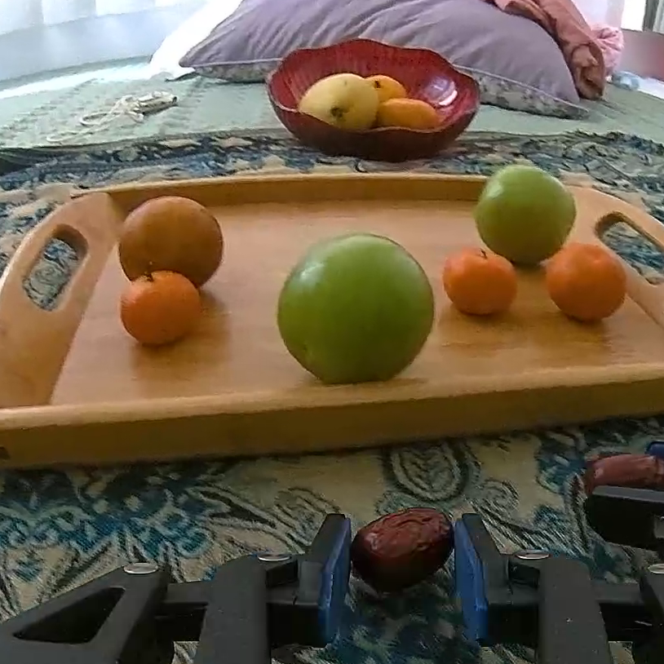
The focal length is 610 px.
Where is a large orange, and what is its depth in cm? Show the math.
Position in the image: (583, 277)
Endpoints: (560, 249), (612, 312)
Apparent size = √((612 - 560)² + (312 - 249)²) = 82 px
Actual size ≈ 4.0 cm
Depth = focal length · actual size / apparent size = 610 · 4.0 / 82 = 29.8 cm
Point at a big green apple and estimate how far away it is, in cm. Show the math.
Position in the image: (357, 310)
Endpoints: (308, 370), (404, 249)
Apparent size = √((404 - 308)² + (370 - 249)²) = 154 px
Actual size ≈ 5.5 cm
Depth = focal length · actual size / apparent size = 610 · 5.5 / 154 = 21.8 cm
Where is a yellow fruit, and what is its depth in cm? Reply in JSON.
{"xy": [343, 100], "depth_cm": 50.7}
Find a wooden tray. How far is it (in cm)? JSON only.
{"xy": [67, 387], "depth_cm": 22.3}
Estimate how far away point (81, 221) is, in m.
0.313
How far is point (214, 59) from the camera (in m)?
0.889
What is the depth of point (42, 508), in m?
0.179
